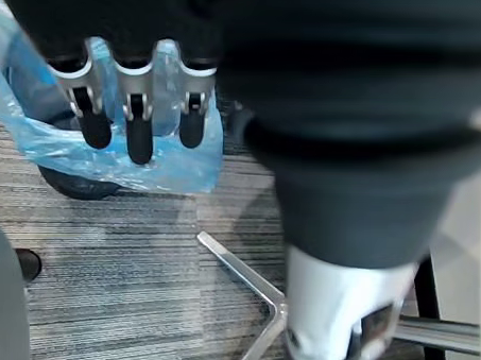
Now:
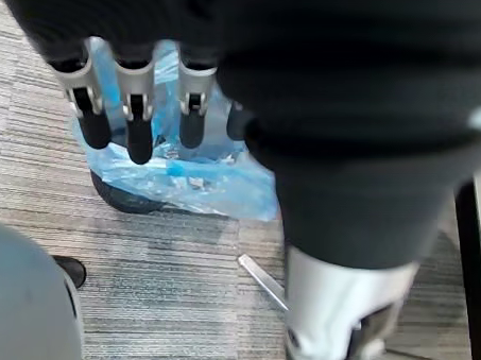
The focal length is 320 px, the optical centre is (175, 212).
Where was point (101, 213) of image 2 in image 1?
[52, 202]
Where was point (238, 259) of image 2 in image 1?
[197, 237]
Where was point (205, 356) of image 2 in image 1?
[171, 333]
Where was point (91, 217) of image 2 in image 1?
[42, 206]
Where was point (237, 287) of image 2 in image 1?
[198, 264]
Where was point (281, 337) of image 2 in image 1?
[244, 307]
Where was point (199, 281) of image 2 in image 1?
[160, 262]
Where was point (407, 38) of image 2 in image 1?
on the gripper
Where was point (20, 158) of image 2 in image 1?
out of view
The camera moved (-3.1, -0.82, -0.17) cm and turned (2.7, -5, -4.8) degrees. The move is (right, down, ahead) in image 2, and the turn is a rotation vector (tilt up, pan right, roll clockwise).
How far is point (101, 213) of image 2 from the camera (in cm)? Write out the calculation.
Same point in image 1: (52, 202)
Lens distortion: small
Without the rotation = (52, 202) rotated by (-2.7, 5, 4.8) degrees = (84, 208)
Disparity in x = 84 - 101 = -17 px
Pixels from centre = 84 - 175 = -91 px
Depth = (focal length * move right - pixels from centre * move ahead) / disparity = (320 * (-3.1) - (-91) * (-0.17)) / (-17) = (-992 - 15.47) / (-17) = -1007.47 / (-17) = 59.3 cm
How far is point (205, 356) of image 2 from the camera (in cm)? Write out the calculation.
Same point in image 1: (171, 333)
Lens distortion: small
Without the rotation = (171, 333) rotated by (-2.7, 5, 4.8) degrees = (188, 351)
Disparity in x = 188 - 205 = -17 px
Pixels from centre = 188 - 175 = 13 px
Depth = (focal length * move right - pixels from centre * move ahead) / disparity = (320 * (-3.1) - 13 * (-0.17)) / (-17) = (-992 - (-2.21)) / (-17) = -989.79 / (-17) = 58.2 cm
